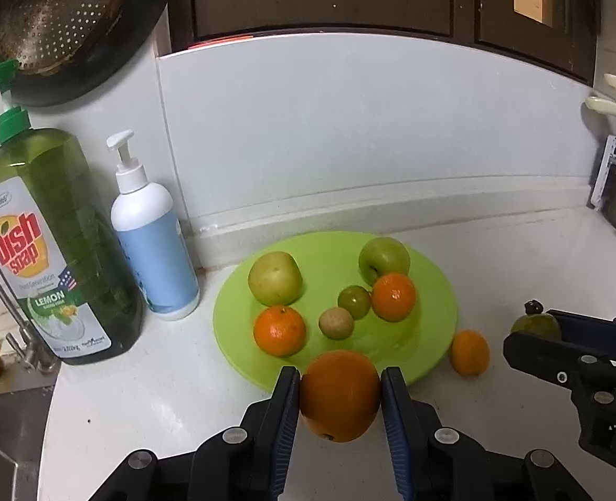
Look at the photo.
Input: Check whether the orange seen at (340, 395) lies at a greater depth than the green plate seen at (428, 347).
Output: no
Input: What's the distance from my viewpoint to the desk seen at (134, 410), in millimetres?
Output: ~218mm
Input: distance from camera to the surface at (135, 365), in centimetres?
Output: ~26.1cm
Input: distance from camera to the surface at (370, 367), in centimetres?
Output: ~11.1cm
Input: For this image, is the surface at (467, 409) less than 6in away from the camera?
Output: no
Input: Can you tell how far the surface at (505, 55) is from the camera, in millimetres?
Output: ~369mm
